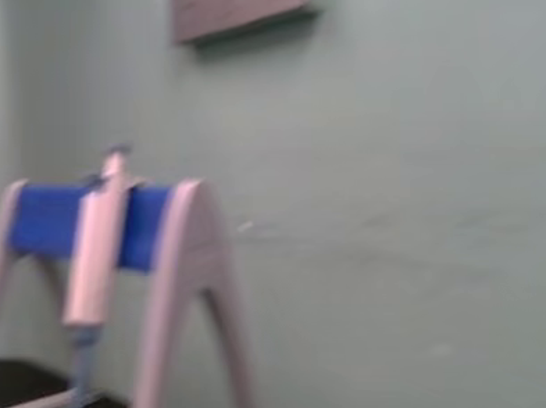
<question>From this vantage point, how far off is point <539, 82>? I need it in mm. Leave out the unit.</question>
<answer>604</answer>
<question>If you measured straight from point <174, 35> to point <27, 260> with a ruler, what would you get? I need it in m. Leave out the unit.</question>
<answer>0.813</answer>
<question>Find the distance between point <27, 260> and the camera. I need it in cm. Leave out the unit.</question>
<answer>138.7</answer>
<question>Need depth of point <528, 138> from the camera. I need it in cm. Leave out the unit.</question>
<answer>61.2</answer>
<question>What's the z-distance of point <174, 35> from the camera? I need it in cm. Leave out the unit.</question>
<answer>88.7</answer>
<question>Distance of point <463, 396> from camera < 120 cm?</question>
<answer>yes</answer>
